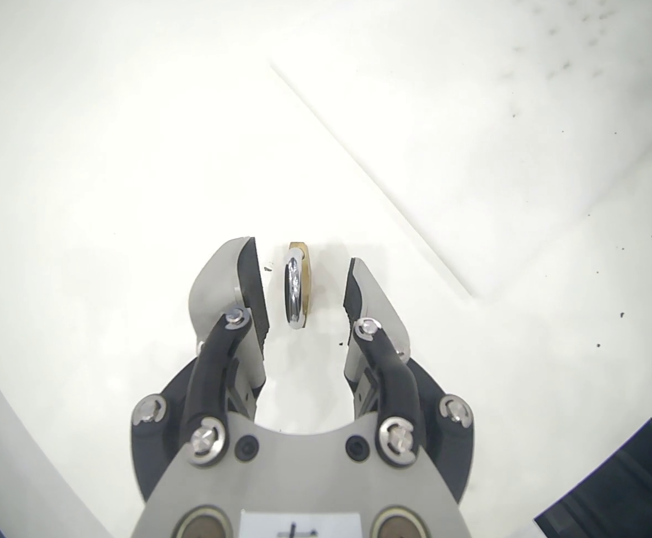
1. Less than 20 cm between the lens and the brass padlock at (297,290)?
Yes.
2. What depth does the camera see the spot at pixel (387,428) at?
6.6 cm.
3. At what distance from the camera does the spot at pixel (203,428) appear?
6.1 cm.
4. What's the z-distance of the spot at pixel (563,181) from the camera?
16.7 cm.
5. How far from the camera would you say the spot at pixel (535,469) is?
18.1 cm.
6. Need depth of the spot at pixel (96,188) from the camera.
16.0 cm.
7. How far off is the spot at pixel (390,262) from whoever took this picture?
16.8 cm.
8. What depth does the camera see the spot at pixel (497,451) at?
17.9 cm.
